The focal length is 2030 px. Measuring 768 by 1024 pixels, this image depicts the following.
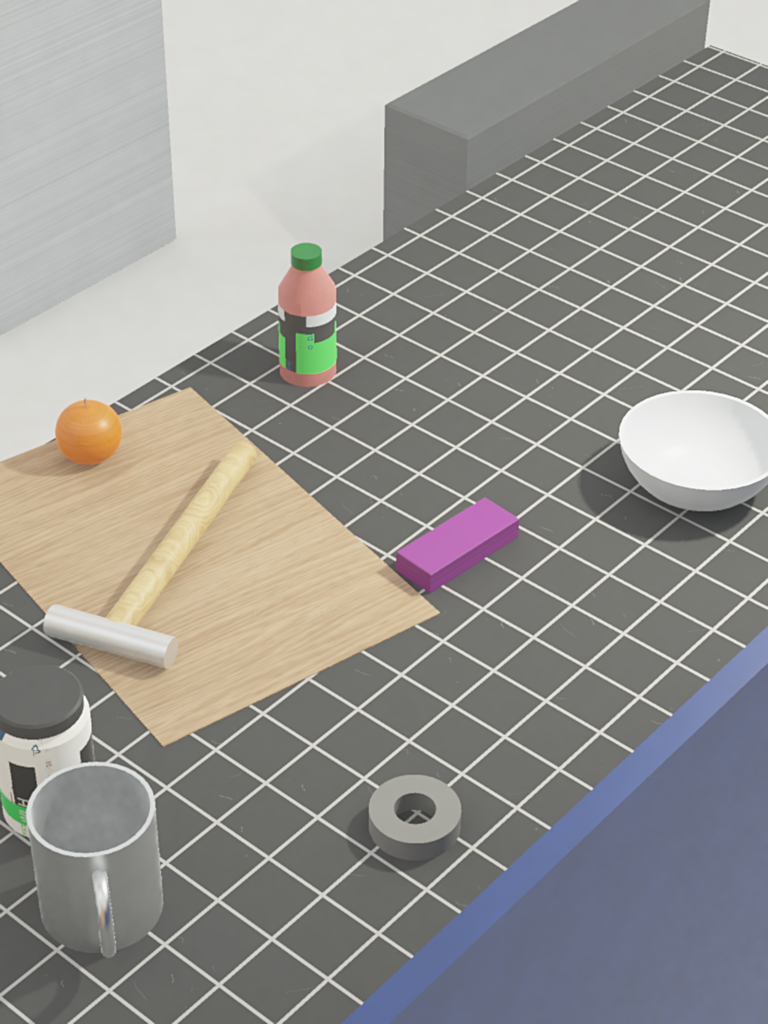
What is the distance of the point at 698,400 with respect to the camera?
1.885 meters

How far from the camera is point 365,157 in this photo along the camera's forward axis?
12.498 feet

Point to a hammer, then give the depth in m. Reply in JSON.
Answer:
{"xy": [153, 577], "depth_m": 1.715}

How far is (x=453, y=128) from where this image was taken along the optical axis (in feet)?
9.882

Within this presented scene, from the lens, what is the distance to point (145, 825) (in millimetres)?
1395

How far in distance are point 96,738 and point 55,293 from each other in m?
1.895

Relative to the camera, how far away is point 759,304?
209.8 cm

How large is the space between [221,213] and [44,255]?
16.85 inches

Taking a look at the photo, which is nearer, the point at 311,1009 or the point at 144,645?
the point at 311,1009

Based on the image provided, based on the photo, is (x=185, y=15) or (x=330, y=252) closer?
(x=330, y=252)

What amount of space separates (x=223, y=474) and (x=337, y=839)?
425mm

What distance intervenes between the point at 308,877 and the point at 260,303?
2028 mm

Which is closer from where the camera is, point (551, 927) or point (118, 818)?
point (551, 927)

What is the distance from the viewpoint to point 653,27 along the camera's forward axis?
3283 mm

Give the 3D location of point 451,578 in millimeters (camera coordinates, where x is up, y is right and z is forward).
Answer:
(-57, 58, 1752)

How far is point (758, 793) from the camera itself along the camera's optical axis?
146.6 cm

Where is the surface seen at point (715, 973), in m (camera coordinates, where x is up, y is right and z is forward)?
(-0.358, 0.257, 1.574)

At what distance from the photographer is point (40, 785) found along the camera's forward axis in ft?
4.669
